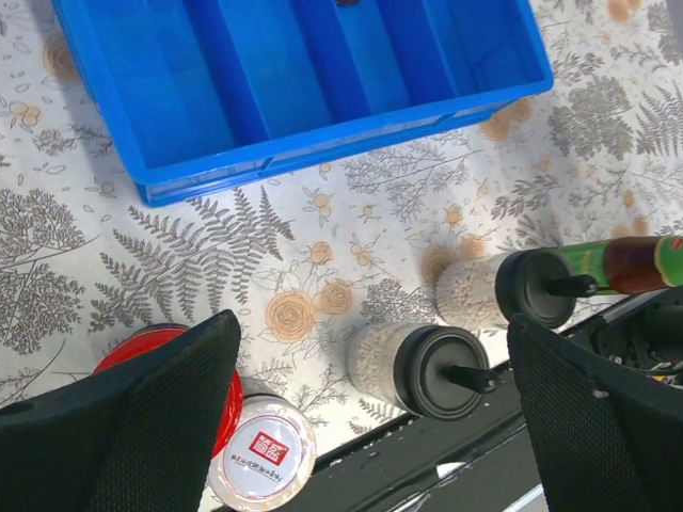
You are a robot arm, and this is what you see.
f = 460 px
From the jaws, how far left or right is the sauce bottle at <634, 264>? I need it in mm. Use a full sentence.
Compared with the fingertips, the sauce bottle at <634, 264> sits off to the side by 217 mm to the right.
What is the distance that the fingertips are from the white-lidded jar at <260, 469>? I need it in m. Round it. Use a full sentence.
From the end effector fingertips to the white-lidded jar at <260, 469> it is 0.16 m.
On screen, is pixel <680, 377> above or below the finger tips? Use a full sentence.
Pixel <680, 377> appears below the finger tips in the picture.
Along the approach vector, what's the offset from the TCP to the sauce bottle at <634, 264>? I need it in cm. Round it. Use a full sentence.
Moving straight along its axis, the tool tip reaches the level of the sauce bottle at <634, 264> after 17 cm.
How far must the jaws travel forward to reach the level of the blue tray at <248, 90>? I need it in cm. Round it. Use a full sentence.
Looking down the gripper's axis, the fingertips are behind the blue tray at <248, 90> by 21 cm.
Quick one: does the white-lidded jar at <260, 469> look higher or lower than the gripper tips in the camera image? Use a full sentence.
The white-lidded jar at <260, 469> is lower in the camera image.
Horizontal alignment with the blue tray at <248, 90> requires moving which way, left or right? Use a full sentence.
Horizontally, the blue tray at <248, 90> is offset from the gripper to the left.
